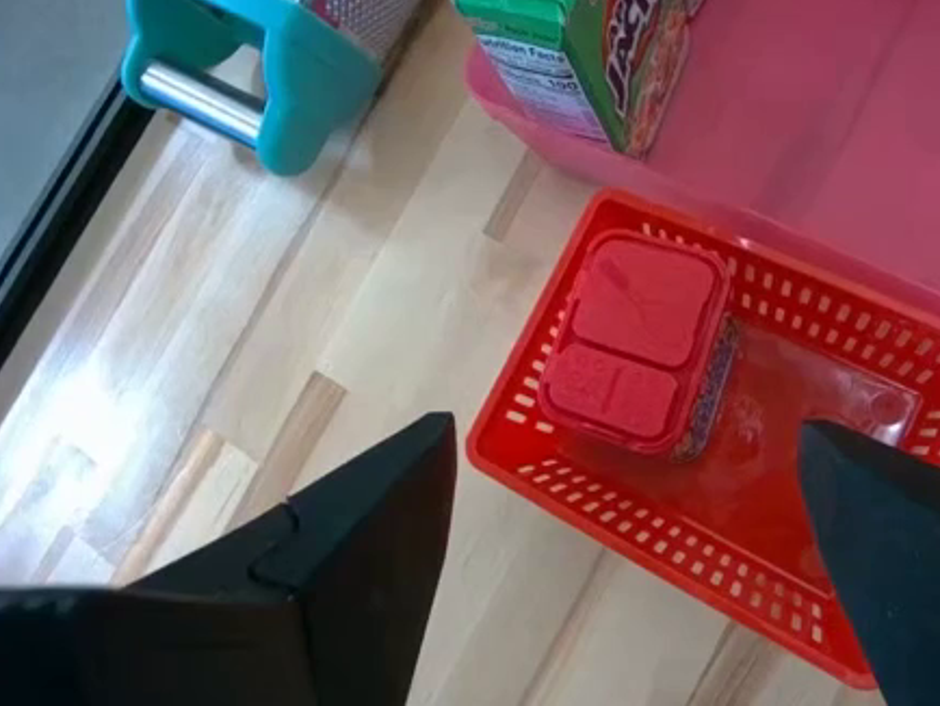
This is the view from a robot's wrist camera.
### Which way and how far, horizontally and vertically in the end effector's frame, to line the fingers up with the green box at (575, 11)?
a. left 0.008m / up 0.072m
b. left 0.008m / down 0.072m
a.

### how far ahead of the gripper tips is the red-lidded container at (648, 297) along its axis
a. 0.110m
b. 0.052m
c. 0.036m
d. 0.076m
a.

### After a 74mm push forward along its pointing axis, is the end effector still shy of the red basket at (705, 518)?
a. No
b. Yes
b.

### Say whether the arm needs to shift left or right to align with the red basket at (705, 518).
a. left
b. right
b.

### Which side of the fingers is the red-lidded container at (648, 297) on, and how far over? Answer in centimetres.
right 1.5cm

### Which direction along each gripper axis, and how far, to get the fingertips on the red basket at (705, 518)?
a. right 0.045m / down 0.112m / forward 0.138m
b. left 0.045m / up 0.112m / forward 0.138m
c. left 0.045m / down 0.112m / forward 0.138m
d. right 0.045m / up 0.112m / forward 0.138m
a.

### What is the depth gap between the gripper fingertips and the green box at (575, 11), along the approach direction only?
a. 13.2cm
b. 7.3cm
a.

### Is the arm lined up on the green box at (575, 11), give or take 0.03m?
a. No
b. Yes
a.

